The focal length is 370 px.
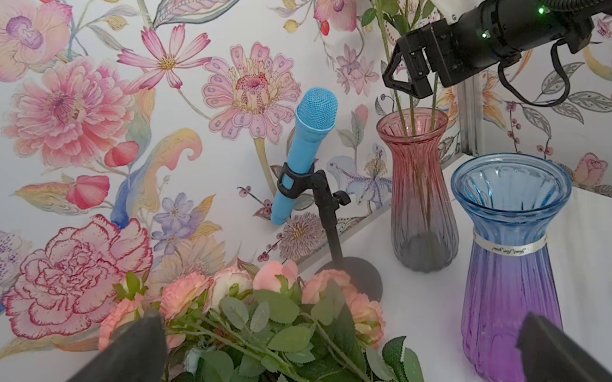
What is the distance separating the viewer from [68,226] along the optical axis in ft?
1.551

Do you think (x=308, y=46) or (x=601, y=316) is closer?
(x=601, y=316)

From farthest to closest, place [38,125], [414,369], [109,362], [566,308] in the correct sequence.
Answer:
1. [566,308]
2. [38,125]
3. [414,369]
4. [109,362]

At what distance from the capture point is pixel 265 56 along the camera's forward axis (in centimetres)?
52.6

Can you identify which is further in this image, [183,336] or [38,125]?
[183,336]

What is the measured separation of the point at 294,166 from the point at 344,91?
0.689ft

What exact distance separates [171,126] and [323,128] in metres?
0.208

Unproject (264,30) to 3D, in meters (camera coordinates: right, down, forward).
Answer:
(-0.058, -0.219, 0.513)

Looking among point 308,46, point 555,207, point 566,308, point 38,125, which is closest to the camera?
point 555,207

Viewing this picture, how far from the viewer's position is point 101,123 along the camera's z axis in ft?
1.481

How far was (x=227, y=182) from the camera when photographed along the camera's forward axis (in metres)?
0.558

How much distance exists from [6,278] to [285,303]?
30.7 cm

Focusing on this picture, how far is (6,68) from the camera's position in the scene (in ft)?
1.291

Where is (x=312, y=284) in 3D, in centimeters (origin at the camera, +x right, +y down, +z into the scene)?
(1.1, 10.6, 49.0)

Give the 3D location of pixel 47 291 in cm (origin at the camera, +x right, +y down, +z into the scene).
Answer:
(-29.8, 10.3, 48.5)

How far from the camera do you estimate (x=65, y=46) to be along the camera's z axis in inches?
16.13

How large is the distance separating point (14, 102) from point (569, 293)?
2.239ft

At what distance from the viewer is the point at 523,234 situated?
30.5cm

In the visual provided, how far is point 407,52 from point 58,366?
1.793 ft

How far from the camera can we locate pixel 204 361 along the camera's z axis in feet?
1.475

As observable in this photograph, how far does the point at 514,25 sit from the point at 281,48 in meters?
0.336

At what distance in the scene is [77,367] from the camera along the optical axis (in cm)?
53.3

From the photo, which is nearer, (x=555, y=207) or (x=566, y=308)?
(x=555, y=207)
